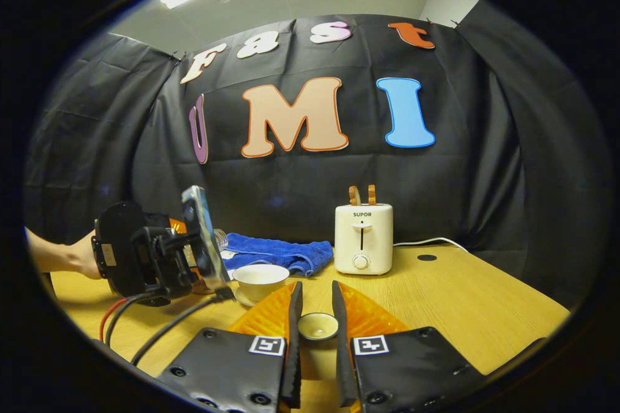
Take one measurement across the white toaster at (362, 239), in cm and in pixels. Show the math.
Actual span ≈ 12.3 cm
Edges: (334, 239), (392, 239)
Span in pixels = 392 - 334 = 58 px
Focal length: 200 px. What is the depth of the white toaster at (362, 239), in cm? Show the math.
Distance from the camera = focal length * actual span / span in pixels = 200 * 12.3 / 58 = 42.4 cm
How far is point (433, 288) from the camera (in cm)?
28.5
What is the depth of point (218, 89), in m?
0.691
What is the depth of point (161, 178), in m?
0.785
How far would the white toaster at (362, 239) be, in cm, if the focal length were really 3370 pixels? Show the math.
Distance from the camera = focal length * actual span / span in pixels = 3370 * 12.3 / 58 = 714.7 cm
